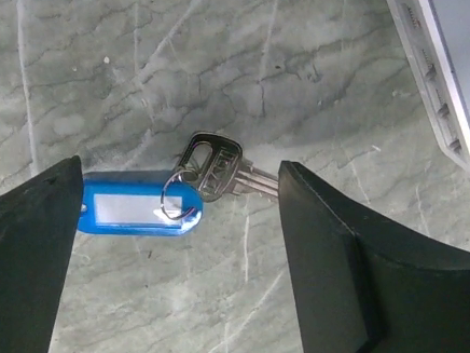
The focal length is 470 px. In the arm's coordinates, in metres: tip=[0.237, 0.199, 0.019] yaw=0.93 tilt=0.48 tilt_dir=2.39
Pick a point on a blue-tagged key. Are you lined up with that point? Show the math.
Blue-tagged key: at (138, 204)
Spot straight below the gripper: (180, 153)
Offset right in the picture ~ -0.015 m
Offset up in the picture ~ -0.019 m
Picture right, in the arm's axes = (cos(yaw), sin(yaw)) = (cos(0.93), sin(0.93)) = (0.598, 0.802)
Picture up, in the arm's axes = (-sin(yaw), cos(yaw)) = (-0.802, 0.598)
Move = offset right * picture right + offset up * picture up = -0.015 * (0.598, 0.802) + (-0.019) * (-0.802, 0.598) = (0.006, -0.023) m
Target = tip + move = (0.237, 0.199) + (0.006, -0.023) = (0.243, 0.176) m
Distance to move = sqrt(0.006**2 + (-0.023)**2) = 0.024 m
Lined up (within 0.02 m)? 0.024 >= 0.02, so no
